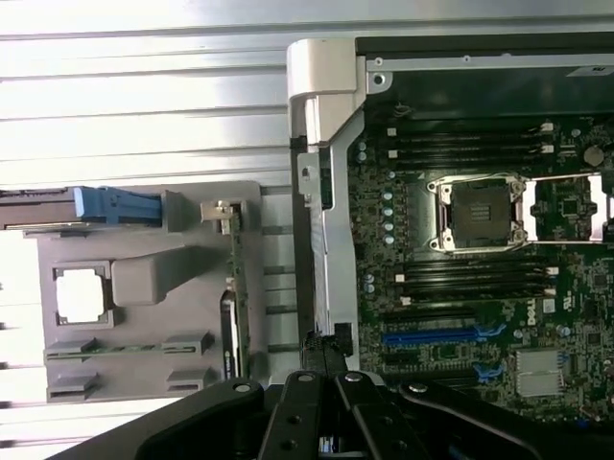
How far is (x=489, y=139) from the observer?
0.36m

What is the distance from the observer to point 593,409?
0.38 meters

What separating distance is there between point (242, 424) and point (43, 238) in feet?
1.17

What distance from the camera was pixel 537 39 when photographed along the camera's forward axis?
21.0 centimetres

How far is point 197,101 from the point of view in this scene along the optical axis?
1.213 feet

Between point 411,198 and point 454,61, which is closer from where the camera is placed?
point 454,61

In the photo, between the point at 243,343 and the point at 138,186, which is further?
the point at 138,186

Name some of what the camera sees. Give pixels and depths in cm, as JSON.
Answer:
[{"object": "grey holder", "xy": [145, 278], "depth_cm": 22.9}, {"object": "gpu", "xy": [235, 278], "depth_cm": 29.4}]

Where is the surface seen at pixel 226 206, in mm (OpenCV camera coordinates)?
(-53, -19, 252)

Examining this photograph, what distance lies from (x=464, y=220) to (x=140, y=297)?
0.29 metres

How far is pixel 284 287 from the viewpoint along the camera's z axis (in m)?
0.38

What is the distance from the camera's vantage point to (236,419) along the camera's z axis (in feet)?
0.31

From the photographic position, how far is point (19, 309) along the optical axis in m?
0.37

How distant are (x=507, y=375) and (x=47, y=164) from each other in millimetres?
501

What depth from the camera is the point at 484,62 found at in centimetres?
21.1

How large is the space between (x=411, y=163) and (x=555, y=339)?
0.23 meters

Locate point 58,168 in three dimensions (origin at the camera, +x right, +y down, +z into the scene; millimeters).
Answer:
(-245, -65, 369)
